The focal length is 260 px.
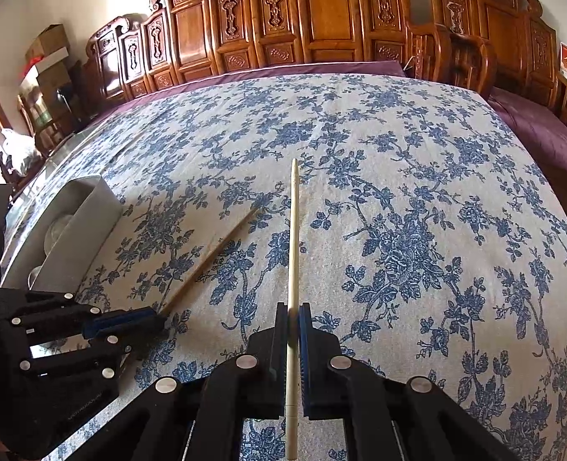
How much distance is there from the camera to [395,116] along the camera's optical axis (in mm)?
317

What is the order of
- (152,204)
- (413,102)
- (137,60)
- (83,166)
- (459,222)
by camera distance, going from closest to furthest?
1. (459,222)
2. (152,204)
3. (413,102)
4. (83,166)
5. (137,60)

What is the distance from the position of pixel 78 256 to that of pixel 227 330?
0.19 m

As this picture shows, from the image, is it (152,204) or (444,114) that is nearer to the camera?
(152,204)

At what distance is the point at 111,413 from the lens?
0.411 feet

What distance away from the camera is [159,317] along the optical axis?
16.5 cm

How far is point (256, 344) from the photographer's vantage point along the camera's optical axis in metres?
0.09

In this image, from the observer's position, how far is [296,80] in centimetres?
47.3

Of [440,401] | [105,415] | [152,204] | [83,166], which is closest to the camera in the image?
[440,401]

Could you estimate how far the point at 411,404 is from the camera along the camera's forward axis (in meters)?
0.06

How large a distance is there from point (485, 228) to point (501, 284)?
2.23 inches

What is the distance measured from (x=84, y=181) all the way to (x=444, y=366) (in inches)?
16.87

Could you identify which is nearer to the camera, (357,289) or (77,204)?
(357,289)

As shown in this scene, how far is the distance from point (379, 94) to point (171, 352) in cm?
45.9

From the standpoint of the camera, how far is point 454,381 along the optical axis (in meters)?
0.11

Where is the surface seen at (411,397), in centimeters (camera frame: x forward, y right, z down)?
(5.7, 3.7, 4.8)

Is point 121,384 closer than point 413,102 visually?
Yes

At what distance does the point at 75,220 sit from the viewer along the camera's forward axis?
0.677 ft

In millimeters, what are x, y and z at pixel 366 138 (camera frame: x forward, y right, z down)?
(285, 98, -112)

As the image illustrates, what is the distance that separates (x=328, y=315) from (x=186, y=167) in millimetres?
256

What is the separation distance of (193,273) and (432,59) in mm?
753

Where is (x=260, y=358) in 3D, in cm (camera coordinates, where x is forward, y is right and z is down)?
(8.3, -0.9, 4.5)

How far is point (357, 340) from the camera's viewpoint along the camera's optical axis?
0.14 meters
